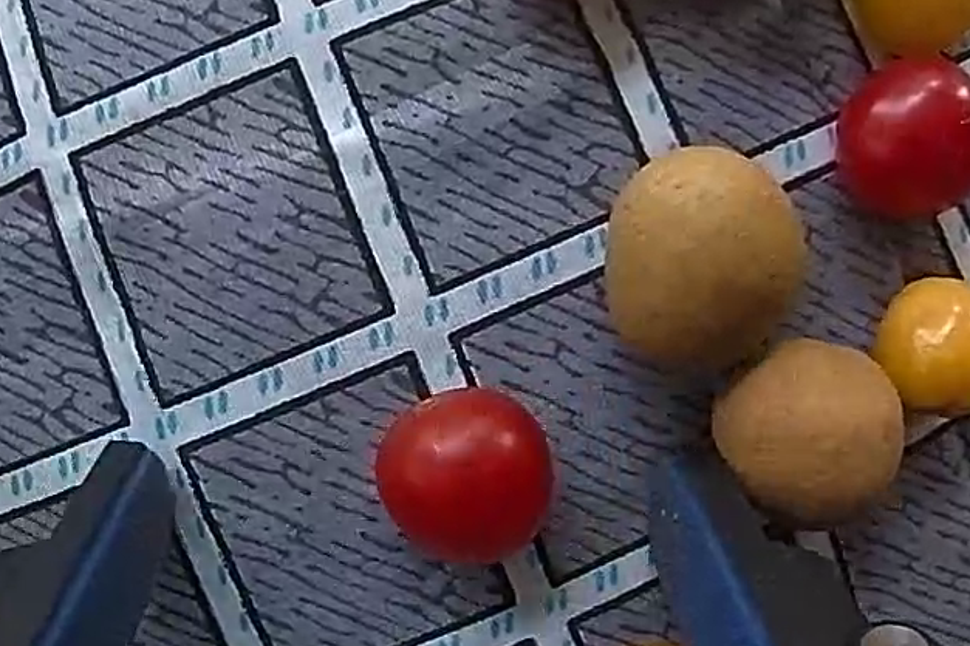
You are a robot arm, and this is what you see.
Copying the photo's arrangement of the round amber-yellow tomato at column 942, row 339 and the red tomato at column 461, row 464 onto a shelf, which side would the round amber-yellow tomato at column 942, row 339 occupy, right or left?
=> right
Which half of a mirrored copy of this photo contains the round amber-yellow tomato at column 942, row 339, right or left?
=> left
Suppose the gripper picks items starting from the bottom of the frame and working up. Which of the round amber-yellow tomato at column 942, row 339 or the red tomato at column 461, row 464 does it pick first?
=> the red tomato
